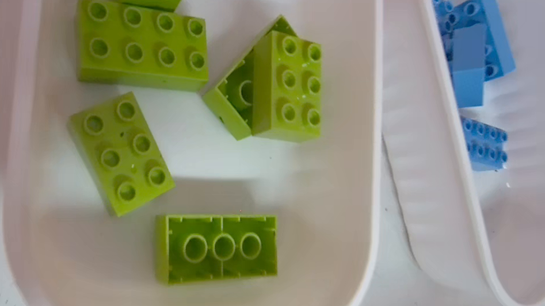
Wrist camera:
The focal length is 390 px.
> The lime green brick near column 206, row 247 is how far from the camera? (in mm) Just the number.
194
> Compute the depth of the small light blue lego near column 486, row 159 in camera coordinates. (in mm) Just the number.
309
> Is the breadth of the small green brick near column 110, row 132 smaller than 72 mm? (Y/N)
Y
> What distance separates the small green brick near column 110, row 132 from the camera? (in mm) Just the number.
178
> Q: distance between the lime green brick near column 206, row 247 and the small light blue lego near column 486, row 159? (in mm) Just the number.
251
